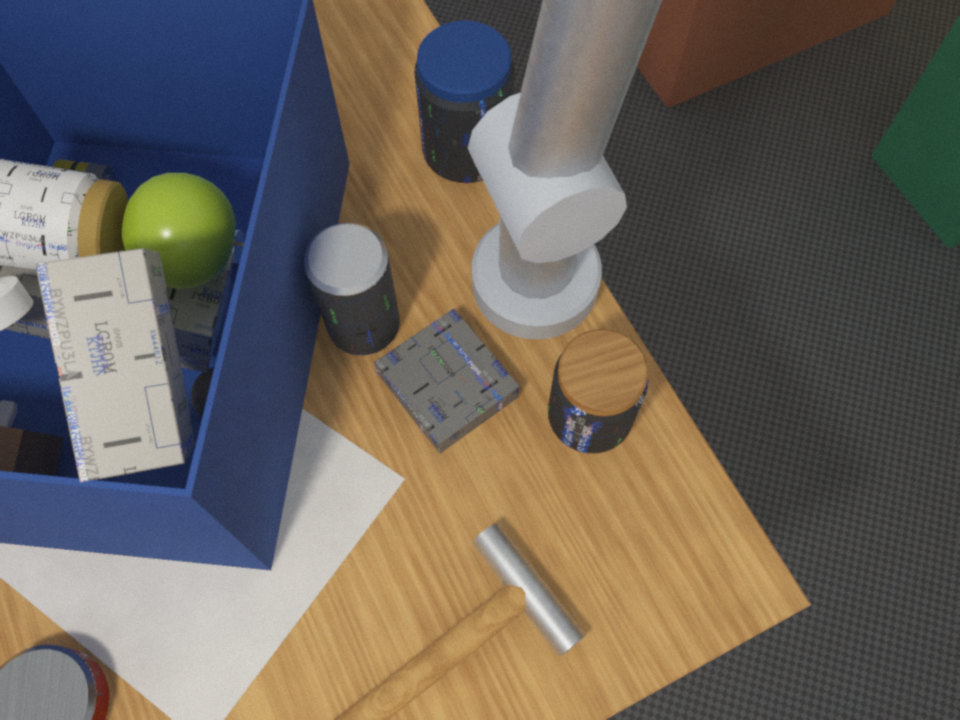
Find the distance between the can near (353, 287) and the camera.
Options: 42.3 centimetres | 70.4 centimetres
70.4 centimetres
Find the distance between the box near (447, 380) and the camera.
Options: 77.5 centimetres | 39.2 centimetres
77.5 centimetres
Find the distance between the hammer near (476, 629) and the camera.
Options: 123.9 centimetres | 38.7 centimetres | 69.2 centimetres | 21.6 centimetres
69.2 centimetres
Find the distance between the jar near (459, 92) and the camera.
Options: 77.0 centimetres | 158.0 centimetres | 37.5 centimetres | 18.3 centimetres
77.0 centimetres
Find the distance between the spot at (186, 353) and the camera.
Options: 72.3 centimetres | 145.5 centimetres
72.3 centimetres
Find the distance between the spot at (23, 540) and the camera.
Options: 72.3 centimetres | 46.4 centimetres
72.3 centimetres
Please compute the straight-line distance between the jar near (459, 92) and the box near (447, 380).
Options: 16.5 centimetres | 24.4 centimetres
24.4 centimetres
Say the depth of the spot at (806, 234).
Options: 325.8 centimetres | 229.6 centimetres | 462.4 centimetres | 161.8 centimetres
161.8 centimetres
